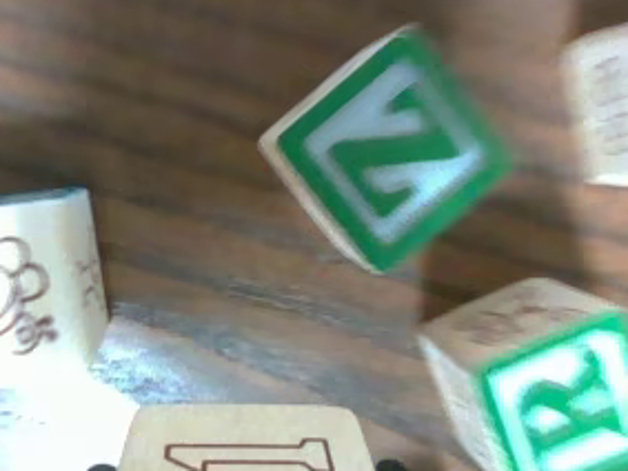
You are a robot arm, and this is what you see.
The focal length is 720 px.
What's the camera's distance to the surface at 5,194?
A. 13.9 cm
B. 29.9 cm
A

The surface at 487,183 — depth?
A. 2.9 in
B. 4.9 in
B

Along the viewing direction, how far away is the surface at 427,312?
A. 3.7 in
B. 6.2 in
B

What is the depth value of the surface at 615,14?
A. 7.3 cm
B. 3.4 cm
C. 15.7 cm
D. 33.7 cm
C

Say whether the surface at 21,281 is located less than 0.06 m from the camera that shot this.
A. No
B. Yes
A

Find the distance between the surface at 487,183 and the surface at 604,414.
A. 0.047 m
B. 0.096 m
A

